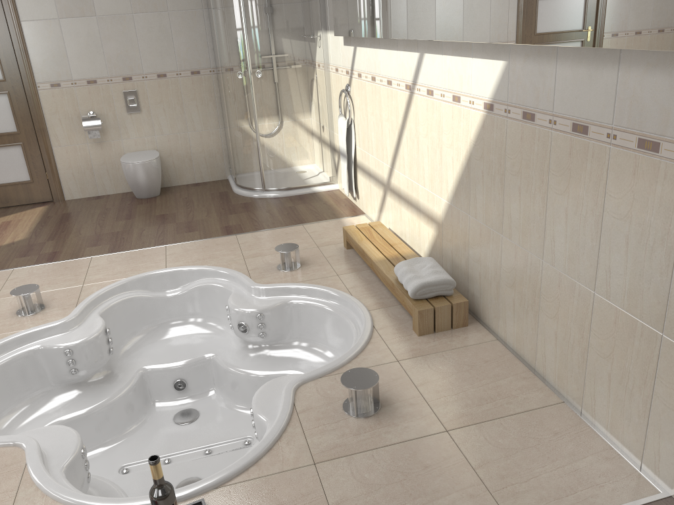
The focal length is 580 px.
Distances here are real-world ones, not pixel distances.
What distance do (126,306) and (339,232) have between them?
5.00ft

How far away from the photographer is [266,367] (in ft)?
10.9

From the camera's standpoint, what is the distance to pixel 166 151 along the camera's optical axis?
5.58 metres

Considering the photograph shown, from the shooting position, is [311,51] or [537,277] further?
[311,51]

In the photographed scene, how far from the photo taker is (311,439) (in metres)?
2.15

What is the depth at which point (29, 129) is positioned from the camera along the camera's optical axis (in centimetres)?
521

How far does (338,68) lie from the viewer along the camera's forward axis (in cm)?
460

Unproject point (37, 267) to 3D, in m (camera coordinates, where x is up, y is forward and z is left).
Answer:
(-0.10, 3.93, 2.01)

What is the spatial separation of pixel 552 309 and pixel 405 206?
153 centimetres

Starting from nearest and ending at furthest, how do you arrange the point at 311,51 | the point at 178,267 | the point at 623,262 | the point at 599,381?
the point at 623,262 < the point at 599,381 < the point at 178,267 < the point at 311,51

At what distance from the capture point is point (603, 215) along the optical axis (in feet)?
6.20

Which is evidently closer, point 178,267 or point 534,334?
point 534,334

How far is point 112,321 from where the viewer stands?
347 cm

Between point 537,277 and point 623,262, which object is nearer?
point 623,262

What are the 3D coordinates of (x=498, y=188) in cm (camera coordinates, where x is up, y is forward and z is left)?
(28, 250, -69)

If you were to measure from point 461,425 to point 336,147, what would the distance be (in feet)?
10.9

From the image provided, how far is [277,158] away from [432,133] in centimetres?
220

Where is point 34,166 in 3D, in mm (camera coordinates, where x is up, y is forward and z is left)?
(785, 5334, 2764)

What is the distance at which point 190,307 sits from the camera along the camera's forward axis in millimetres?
3741

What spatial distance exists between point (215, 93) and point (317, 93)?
3.84ft

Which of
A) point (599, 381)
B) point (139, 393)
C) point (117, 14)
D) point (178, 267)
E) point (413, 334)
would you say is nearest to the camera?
point (599, 381)

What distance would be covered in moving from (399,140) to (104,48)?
10.2ft

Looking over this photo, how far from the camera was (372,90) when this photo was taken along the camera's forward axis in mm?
3889
